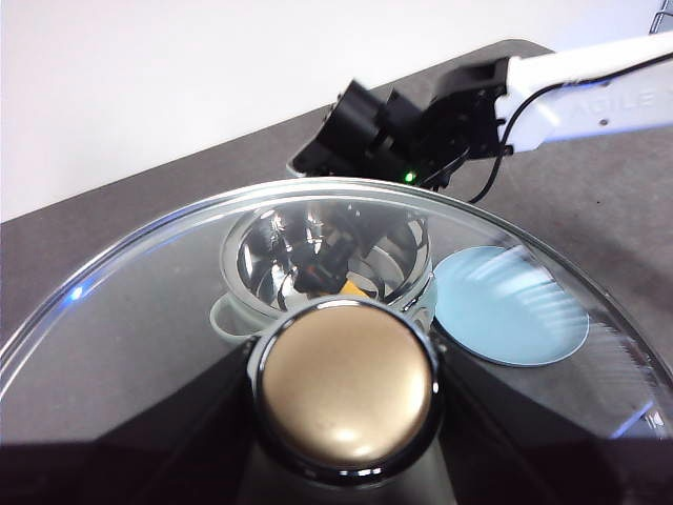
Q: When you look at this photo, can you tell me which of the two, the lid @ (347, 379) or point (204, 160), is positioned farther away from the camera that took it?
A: point (204, 160)
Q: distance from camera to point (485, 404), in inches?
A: 3.6 inches
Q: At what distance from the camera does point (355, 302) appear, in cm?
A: 11.5 centimeters
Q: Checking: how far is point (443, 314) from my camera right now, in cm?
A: 61.2 centimeters
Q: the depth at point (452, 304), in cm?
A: 62.1 centimeters
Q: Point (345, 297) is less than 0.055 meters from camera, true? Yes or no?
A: no
